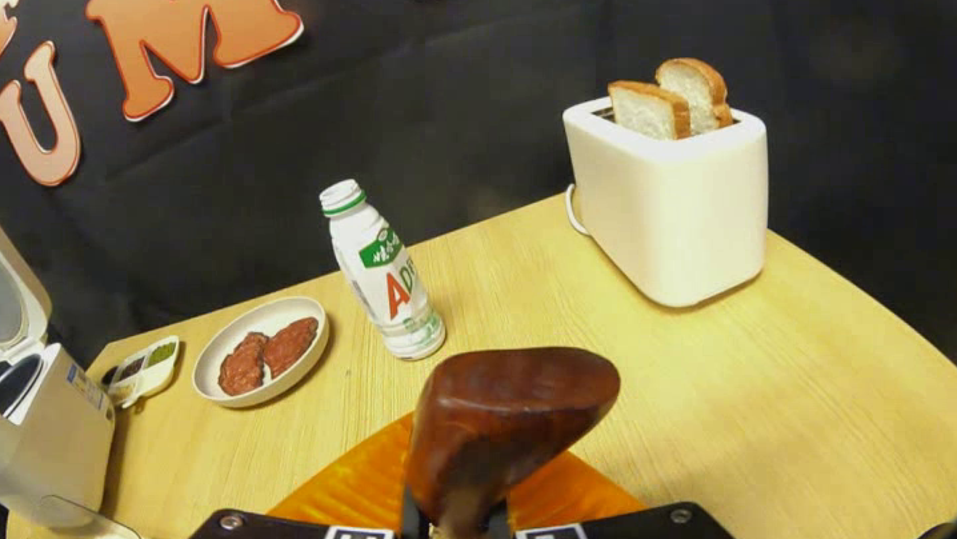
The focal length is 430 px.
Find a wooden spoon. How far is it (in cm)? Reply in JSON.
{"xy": [511, 416], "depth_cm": 6.4}
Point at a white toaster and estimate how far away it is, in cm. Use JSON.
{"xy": [671, 198], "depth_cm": 27.4}
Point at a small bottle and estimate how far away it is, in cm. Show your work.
Pixel: (381, 272)
Endpoints: (351, 286), (408, 254)
Size in the image = sqrt((408 - 351)^2 + (286 - 254)^2) = 65 px
True size ≈ 5.8 cm
Depth = focal length * true size / size in the image = 430 * 5.8 / 65 = 38.4 cm
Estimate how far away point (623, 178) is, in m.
0.321
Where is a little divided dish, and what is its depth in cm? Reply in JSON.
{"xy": [143, 370], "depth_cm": 51.6}
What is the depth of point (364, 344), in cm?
45.1
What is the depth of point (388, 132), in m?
0.637
